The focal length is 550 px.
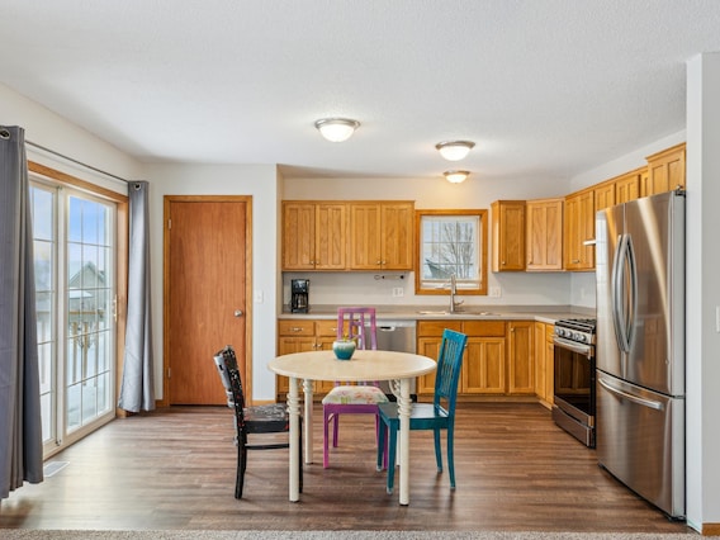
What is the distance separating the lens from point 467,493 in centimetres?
331

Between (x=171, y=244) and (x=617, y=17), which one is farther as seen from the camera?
(x=171, y=244)

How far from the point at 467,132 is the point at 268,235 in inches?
86.7

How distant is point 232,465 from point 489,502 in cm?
169

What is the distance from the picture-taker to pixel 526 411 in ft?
17.8

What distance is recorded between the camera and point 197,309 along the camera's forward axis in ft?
17.9

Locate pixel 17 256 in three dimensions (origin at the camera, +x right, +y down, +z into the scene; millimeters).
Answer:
(-1927, -75, 3057)

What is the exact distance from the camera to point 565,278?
20.8 feet

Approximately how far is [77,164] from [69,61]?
1.42m

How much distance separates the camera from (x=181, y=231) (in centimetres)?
545

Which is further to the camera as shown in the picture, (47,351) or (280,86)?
(47,351)

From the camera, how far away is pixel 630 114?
3860 millimetres

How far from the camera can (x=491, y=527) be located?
287 cm

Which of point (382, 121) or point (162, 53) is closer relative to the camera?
point (162, 53)

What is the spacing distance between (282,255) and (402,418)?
3098 mm

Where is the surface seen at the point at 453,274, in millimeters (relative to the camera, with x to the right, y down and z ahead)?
(1063, 50, 6371)

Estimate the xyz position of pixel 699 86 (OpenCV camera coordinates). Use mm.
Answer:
(1716, -928, 2859)

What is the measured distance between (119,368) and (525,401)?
4002 millimetres

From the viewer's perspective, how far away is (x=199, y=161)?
533cm

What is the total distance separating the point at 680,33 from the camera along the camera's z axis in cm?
259

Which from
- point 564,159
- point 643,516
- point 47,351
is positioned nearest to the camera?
point 643,516

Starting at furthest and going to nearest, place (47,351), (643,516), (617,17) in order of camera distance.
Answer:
1. (47,351)
2. (643,516)
3. (617,17)

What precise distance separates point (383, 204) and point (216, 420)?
2.78 meters
